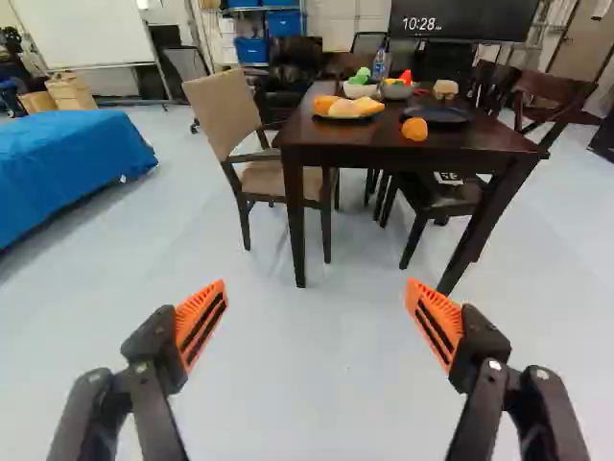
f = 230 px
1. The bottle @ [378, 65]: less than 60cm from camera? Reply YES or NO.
NO
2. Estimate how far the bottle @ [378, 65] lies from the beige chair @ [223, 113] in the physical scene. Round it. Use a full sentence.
The direct distance between the beige chair @ [223, 113] and the bottle @ [378, 65] works out to 74cm.
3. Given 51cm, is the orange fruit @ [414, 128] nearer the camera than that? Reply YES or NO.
NO
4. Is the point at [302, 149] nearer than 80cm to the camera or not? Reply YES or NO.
YES
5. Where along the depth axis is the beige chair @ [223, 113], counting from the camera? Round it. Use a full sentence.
Along the camera's viewing axis, the beige chair @ [223, 113] is 91cm out.
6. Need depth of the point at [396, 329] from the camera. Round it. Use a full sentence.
The depth at the point at [396, 329] is 99cm.
